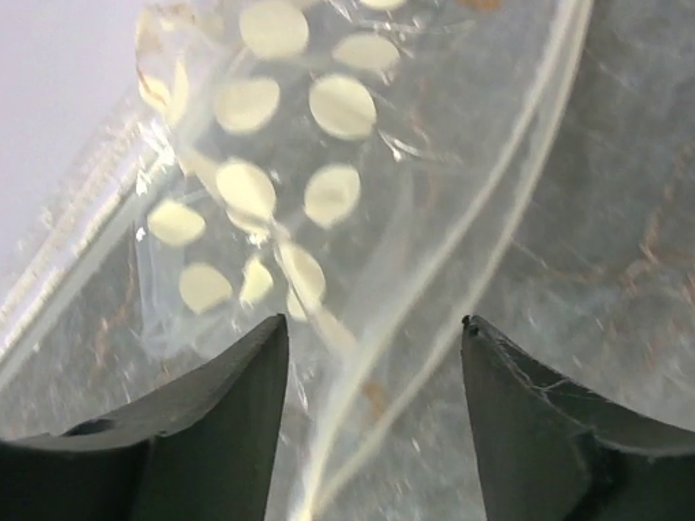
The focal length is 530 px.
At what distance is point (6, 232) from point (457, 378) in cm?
36.4

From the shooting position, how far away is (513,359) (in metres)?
0.11

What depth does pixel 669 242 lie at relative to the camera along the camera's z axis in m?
0.18

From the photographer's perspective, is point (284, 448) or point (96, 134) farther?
point (96, 134)

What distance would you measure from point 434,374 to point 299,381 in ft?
0.26

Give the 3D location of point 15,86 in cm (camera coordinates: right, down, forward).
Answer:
(-19.4, -10.2, 32.2)

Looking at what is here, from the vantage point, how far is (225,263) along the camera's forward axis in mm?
295

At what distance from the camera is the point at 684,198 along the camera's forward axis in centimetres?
17.7

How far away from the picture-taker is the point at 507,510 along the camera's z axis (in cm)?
9.9

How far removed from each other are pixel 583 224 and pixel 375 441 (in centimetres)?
13.4

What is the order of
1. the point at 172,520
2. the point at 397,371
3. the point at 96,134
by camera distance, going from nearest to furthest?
the point at 172,520, the point at 397,371, the point at 96,134

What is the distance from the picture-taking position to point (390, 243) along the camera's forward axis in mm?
246

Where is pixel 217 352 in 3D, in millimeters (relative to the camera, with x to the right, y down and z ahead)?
(-77, 55, 320)

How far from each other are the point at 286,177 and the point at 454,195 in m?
0.07

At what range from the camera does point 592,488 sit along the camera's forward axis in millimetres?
59

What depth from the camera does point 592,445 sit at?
0.06m

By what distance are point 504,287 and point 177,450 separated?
168mm

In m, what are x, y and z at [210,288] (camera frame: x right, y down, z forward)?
(-0.076, 0.016, 0.300)

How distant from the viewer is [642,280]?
0.18 m

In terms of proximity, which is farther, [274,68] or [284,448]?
[284,448]

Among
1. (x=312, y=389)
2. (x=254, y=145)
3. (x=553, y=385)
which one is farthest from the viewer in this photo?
(x=312, y=389)

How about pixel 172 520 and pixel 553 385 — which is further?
pixel 553 385

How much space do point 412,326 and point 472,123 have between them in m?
0.09
